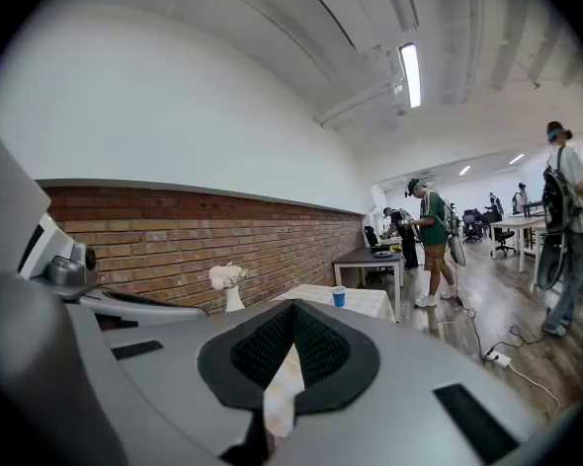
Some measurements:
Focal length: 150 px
Farther one, pixel (265, 106) or the cup seen at (339, 296)?
A: the cup seen at (339, 296)
B: pixel (265, 106)
B
What depth would a depth sensor at the camera report for pixel (256, 149)?
A: 0.99 m
B: 0.35 m
C: 0.59 m
A
Which of pixel (368, 110) and pixel (156, 190) is at the front, depth-wise?
A: pixel (368, 110)
B: pixel (156, 190)
B
What distance separates pixel (321, 227) from the camera?
A: 5.46 m
B: 3.13 m
C: 1.79 m
D: 1.03 m
C
Could you estimate how far pixel (196, 209) is from the camera?
A: 0.78 m
B: 0.22 m
C: 1.46 m
D: 0.41 m
A
